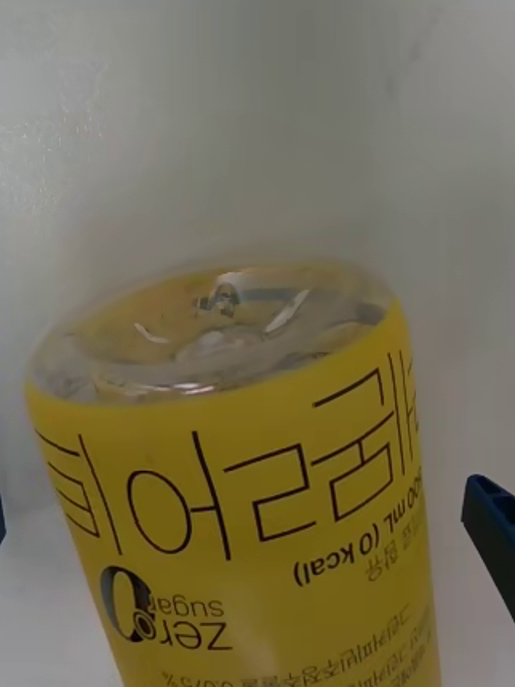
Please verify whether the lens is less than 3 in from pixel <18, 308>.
No
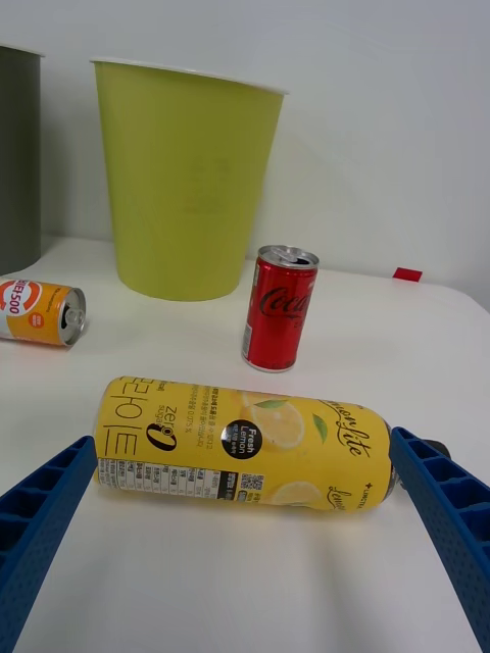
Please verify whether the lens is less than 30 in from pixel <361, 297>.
Yes
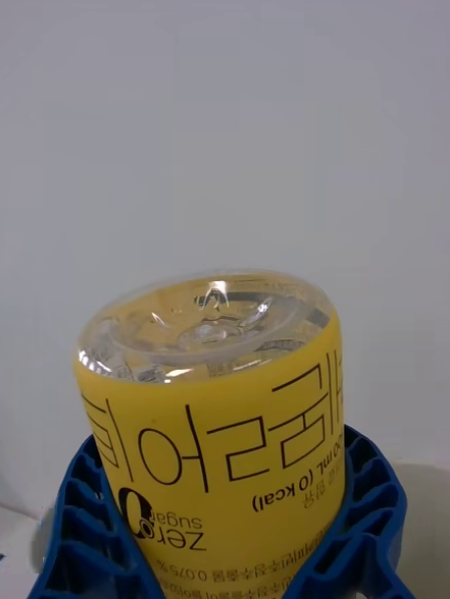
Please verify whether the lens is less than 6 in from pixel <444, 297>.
No
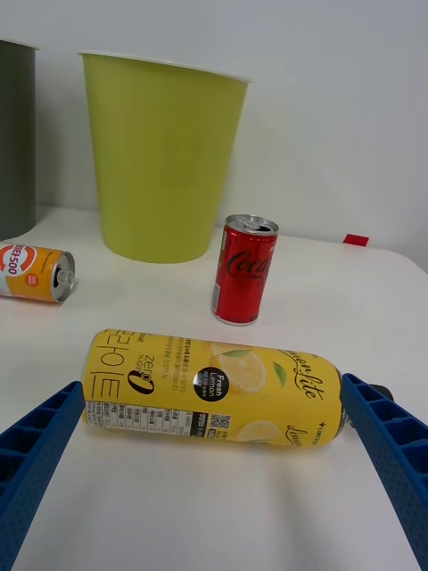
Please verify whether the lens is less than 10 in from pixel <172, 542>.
Yes
